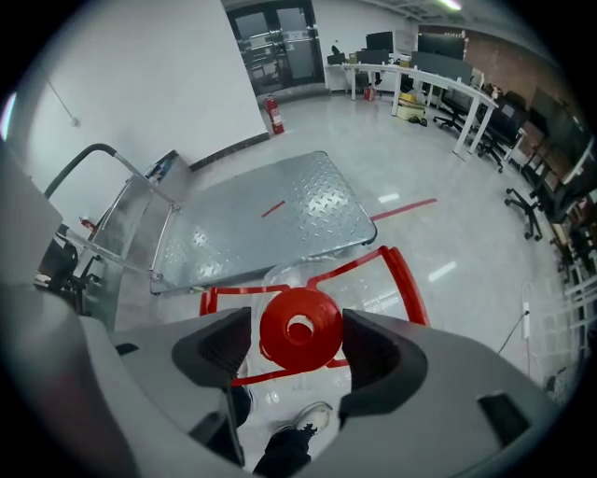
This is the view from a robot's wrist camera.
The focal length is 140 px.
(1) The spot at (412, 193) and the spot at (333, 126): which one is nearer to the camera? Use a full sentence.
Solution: Comparing the spot at (412, 193) with the spot at (333, 126), the nearer to the camera is the spot at (412, 193).
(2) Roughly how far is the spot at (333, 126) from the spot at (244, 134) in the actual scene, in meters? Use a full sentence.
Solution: Taking depth into account, the spot at (333, 126) and the spot at (244, 134) are 0.997 metres apart.
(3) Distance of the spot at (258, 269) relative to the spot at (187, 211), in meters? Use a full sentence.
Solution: The estimated distance from the spot at (258, 269) to the spot at (187, 211) is 0.650 metres.
